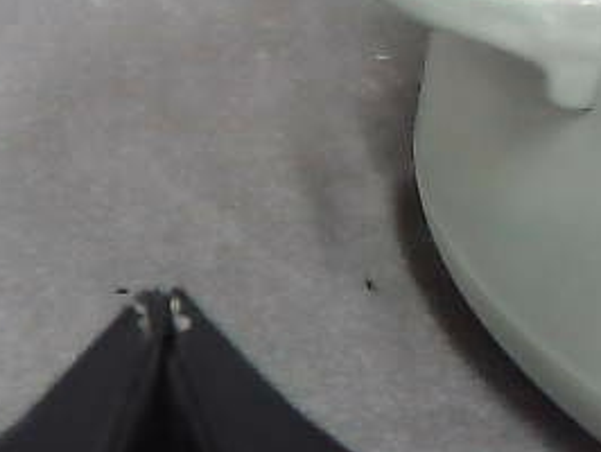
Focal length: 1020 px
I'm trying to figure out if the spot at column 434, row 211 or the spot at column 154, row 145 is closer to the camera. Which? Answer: The spot at column 434, row 211.
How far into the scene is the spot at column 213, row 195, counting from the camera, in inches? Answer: 13.4 in.
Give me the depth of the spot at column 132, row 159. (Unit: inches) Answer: 13.9 in.
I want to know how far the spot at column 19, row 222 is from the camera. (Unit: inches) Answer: 12.8 in.
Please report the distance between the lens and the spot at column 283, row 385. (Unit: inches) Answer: 11.0 in.
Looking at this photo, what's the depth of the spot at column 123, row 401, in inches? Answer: 3.9 in.
